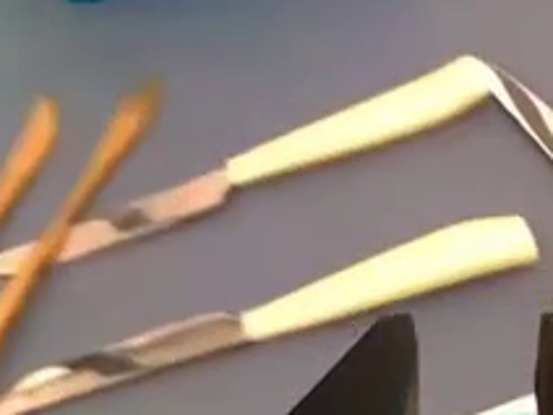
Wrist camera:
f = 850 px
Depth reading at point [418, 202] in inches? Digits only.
12.9
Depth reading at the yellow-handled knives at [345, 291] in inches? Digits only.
12.2
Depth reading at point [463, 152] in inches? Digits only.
13.2
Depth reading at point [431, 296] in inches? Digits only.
12.1
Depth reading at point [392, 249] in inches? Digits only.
12.6
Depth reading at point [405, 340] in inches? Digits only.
3.8
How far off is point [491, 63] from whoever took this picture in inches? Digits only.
14.0
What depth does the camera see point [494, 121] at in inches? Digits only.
13.4
